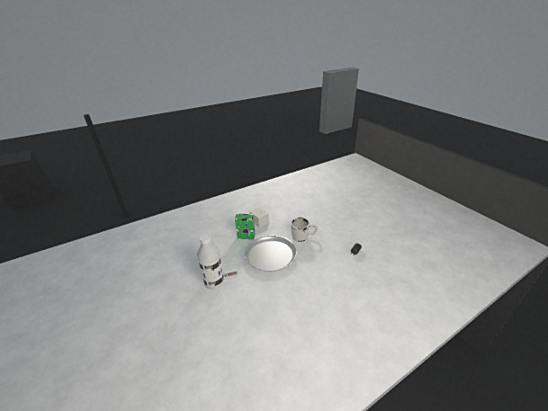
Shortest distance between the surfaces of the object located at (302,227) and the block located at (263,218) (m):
0.126
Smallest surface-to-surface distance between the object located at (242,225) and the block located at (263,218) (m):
0.049
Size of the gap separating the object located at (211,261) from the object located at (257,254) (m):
0.098
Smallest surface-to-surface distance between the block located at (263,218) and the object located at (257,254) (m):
0.084
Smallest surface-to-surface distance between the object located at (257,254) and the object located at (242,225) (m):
0.021
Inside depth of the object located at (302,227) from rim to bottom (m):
0.068
